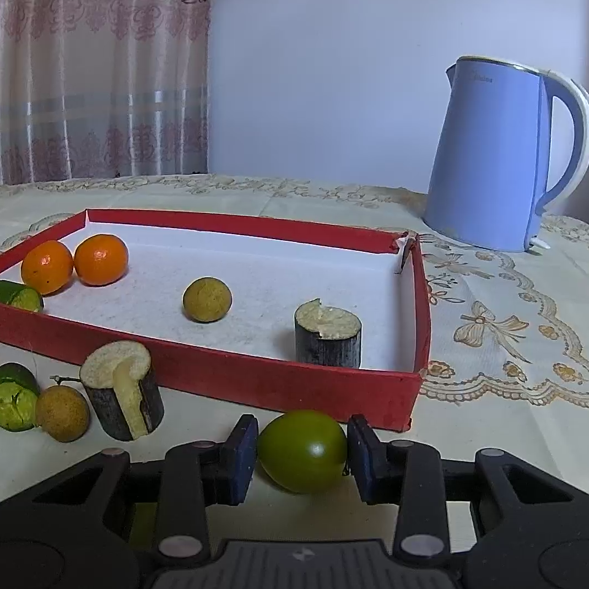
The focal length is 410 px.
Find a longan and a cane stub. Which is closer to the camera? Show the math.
Longan: pixel (206, 300), depth ≈ 25.0 cm
Cane stub: pixel (328, 335), depth ≈ 20.2 cm
Compare the depths: 20.2 < 25.0
Closer: cane stub
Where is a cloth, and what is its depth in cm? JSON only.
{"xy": [554, 428], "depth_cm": 19.4}
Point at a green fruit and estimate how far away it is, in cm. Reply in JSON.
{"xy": [302, 450], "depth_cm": 12.9}
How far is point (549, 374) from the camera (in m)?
0.24
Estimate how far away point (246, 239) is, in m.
0.35
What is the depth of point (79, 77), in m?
0.83
